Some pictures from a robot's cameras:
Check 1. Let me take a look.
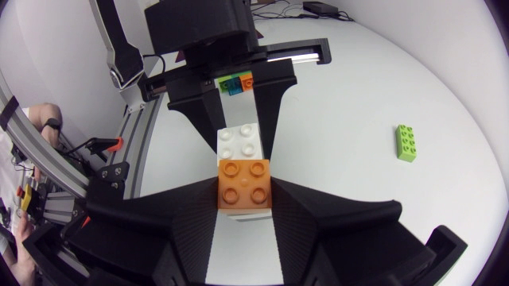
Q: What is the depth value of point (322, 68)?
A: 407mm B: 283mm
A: A
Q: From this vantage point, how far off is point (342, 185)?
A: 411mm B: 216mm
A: B
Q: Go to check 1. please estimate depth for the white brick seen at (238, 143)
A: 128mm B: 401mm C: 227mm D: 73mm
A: A
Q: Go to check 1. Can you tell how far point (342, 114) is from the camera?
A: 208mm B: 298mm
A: B
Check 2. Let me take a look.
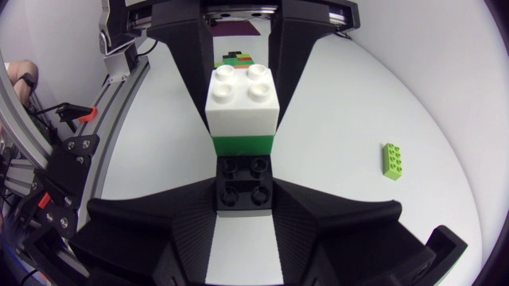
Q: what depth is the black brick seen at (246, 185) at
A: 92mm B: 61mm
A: A
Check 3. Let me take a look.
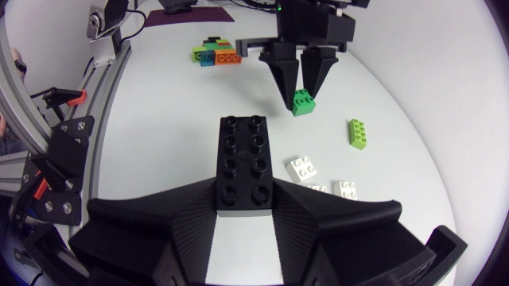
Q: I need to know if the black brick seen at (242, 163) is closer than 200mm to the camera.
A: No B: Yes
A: B
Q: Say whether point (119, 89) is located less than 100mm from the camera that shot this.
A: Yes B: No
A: B
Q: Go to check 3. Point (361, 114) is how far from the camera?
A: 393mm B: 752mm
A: A
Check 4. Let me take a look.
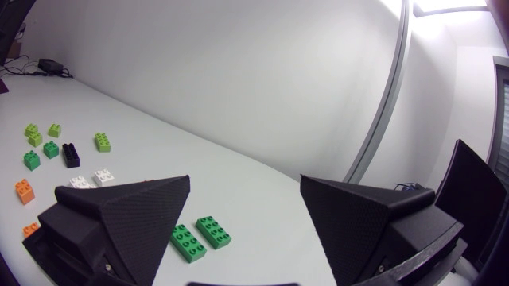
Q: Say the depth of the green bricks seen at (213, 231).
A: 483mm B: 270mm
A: B
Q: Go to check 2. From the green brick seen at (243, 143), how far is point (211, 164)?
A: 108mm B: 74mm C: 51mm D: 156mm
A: D
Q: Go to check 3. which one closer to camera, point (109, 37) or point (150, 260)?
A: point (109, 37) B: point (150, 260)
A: B
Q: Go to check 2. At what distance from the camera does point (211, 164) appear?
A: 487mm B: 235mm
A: B
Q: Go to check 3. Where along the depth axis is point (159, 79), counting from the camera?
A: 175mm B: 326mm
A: B
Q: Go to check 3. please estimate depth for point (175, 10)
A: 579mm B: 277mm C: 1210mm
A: A
